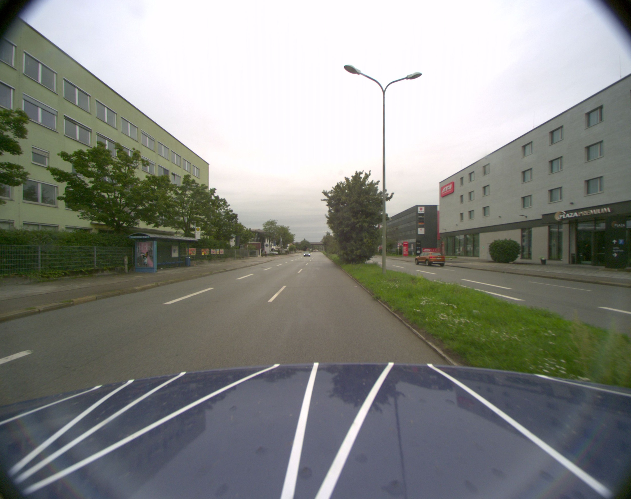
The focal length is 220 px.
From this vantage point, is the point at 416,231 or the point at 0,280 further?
the point at 416,231

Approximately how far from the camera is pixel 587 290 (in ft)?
32.1

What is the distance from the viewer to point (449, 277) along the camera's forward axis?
45.2 ft

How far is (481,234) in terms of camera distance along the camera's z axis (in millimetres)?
33996

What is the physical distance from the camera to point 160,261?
17.4m

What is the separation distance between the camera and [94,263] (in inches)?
501

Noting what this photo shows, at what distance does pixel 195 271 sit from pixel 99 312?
1182 centimetres

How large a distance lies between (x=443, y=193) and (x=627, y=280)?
117 ft

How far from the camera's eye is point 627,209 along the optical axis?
630 inches

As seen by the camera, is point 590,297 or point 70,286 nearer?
point 590,297

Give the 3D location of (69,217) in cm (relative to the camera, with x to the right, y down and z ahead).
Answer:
(-2235, -314, 2000)

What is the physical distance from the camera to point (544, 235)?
24.5 meters

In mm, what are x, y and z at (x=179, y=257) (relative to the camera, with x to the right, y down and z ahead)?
(-12174, 472, 19652)

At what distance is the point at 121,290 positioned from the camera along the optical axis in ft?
31.4

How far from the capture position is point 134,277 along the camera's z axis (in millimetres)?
13392

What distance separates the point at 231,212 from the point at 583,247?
42.4 m

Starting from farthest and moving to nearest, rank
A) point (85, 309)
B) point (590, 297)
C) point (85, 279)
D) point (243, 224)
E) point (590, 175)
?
1. point (243, 224)
2. point (590, 175)
3. point (85, 279)
4. point (590, 297)
5. point (85, 309)

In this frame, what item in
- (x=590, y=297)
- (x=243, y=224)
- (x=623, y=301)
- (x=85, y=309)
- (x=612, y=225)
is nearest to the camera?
(x=85, y=309)

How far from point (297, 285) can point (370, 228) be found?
11.2 meters

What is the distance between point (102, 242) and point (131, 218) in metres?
2.27

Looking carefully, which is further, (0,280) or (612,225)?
(612,225)

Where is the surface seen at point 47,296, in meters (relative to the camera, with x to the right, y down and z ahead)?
(-10.02, 1.65, 8.24)

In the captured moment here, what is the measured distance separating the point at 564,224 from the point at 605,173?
5110 mm
